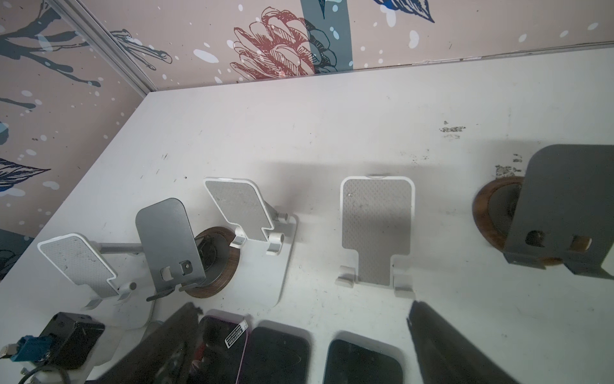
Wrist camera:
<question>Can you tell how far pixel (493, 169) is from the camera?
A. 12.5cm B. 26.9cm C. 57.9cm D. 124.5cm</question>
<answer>B</answer>
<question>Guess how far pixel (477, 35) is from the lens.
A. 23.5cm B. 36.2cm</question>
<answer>B</answer>
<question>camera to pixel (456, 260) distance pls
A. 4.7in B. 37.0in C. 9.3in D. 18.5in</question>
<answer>C</answer>
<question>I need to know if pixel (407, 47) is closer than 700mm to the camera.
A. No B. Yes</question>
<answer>B</answer>
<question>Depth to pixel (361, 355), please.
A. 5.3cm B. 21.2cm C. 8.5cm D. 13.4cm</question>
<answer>B</answer>
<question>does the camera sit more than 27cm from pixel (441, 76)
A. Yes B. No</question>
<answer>A</answer>
